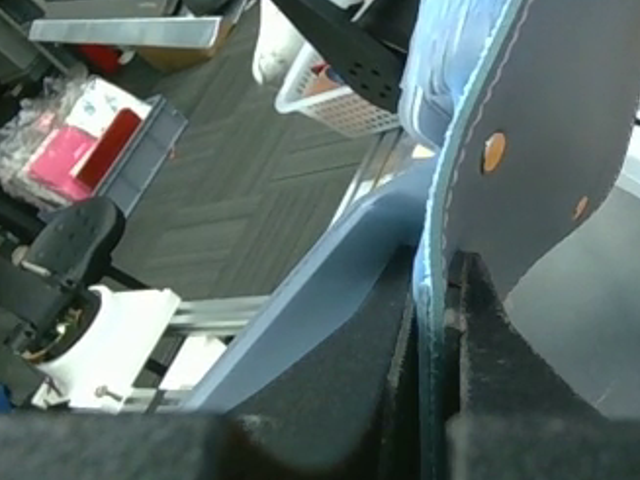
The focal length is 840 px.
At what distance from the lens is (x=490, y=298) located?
115 mm

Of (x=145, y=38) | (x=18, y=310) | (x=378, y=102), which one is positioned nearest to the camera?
(x=378, y=102)

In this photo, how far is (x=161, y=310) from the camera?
40.58 inches

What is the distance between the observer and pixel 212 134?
3631 millimetres

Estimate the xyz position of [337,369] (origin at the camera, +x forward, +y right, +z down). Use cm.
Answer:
(9.2, 0.2, 1.3)

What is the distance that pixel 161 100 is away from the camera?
3963 millimetres

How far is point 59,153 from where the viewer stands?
11.946ft

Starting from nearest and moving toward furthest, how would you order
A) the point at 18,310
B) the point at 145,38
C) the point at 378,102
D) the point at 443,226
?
the point at 443,226 → the point at 378,102 → the point at 145,38 → the point at 18,310

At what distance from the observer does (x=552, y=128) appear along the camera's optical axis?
0.136m

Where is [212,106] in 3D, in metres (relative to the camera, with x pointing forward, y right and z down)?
(3.835, -0.460, -0.594)

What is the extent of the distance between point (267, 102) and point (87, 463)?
11.519ft

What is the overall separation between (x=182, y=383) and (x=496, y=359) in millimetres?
904

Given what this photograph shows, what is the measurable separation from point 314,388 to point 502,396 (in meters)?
0.019

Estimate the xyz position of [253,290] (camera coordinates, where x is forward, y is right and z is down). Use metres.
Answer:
(2.613, -0.184, 0.146)

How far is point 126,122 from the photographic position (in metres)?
3.779

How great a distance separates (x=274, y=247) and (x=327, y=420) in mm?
2634

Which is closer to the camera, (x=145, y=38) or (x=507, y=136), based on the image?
(x=507, y=136)

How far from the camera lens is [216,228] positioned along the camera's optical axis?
305.0cm

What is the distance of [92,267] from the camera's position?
2007mm

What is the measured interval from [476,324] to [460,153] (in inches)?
1.01

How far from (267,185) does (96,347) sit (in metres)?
2.034

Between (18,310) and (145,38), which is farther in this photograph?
(18,310)
